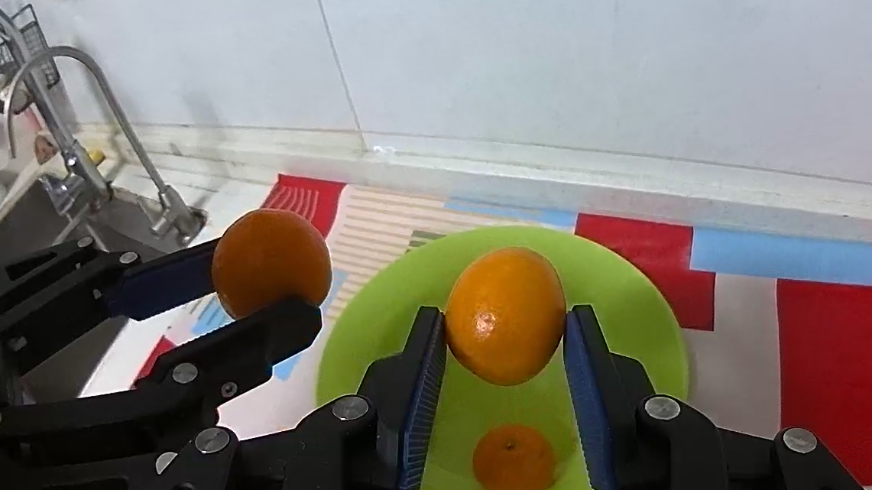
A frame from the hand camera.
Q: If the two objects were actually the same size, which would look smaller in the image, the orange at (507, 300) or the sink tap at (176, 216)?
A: The sink tap
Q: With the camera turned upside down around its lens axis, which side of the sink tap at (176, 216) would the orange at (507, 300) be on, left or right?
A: Left
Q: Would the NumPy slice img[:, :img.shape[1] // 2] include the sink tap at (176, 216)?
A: Yes
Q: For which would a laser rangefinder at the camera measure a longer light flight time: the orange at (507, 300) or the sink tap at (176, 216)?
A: The sink tap
